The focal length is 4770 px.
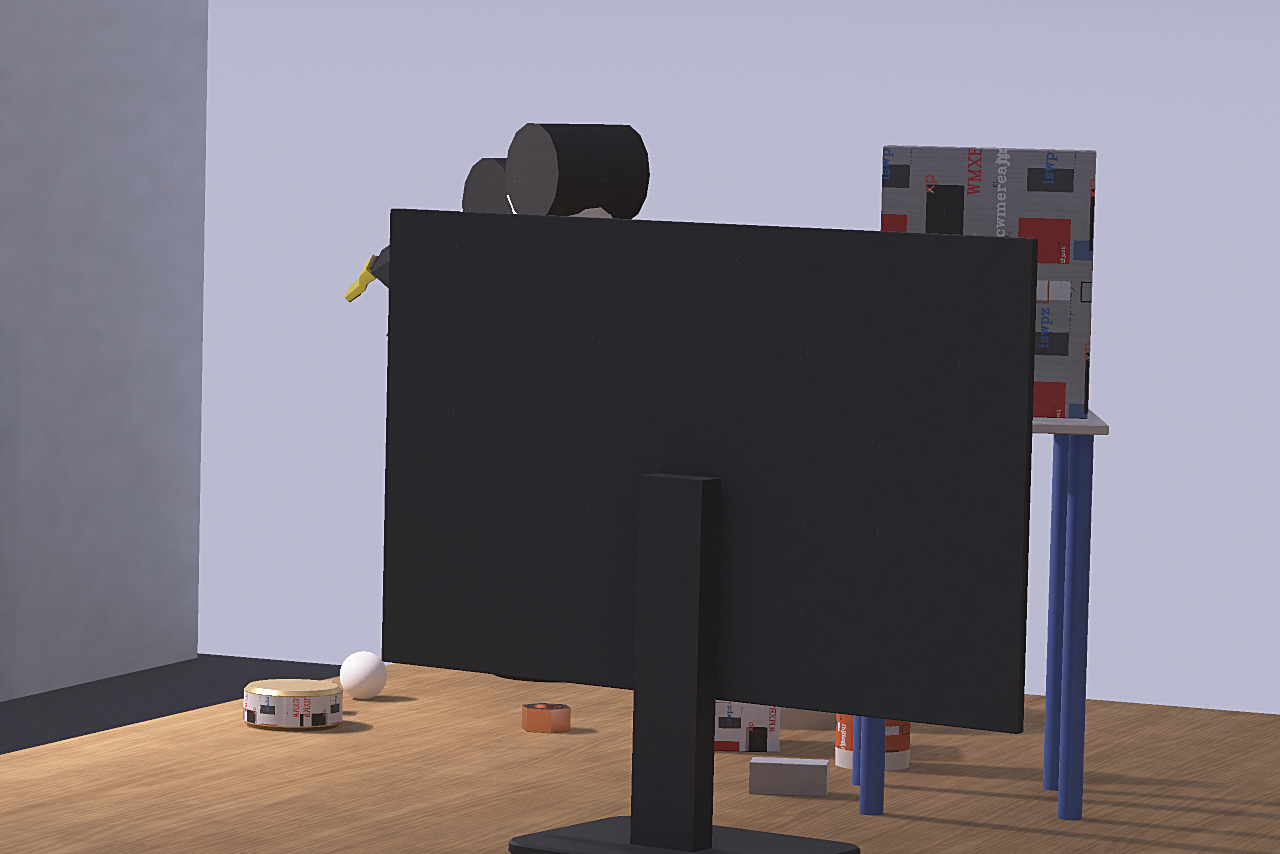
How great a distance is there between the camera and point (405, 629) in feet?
11.87

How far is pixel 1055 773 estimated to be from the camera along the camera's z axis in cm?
384.7

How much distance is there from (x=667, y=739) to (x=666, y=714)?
0.02 meters

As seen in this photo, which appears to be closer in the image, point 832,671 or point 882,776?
point 832,671

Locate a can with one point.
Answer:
(293, 705)

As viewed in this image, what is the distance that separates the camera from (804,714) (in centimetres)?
416.5

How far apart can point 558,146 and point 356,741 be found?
65.0cm

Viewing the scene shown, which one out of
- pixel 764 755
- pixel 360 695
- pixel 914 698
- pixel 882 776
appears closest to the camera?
pixel 914 698

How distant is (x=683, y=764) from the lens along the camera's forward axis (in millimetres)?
3449

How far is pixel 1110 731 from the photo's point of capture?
4.20m

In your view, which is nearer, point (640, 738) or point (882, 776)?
point (640, 738)

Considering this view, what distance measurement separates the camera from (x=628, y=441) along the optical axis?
3.49 meters

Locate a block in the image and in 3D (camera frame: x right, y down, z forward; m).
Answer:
(789, 776), at (0.119, 0.277, 3.788)

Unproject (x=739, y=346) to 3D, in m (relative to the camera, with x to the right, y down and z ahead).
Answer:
(0.072, -0.058, 3.435)

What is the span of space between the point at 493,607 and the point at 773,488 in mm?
268

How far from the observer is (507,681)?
4437 mm

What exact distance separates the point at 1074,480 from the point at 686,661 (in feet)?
1.33

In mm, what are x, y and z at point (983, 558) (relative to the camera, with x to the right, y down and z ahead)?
(240, 92, 3329)

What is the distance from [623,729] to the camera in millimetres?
4140
